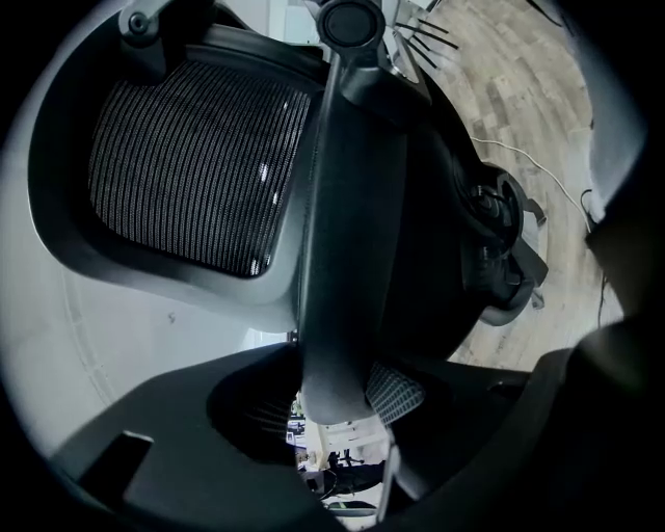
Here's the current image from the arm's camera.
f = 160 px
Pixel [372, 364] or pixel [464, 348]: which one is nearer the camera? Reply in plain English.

Pixel [372, 364] is closer to the camera.

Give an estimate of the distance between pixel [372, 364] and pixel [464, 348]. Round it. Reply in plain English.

108 cm or so.

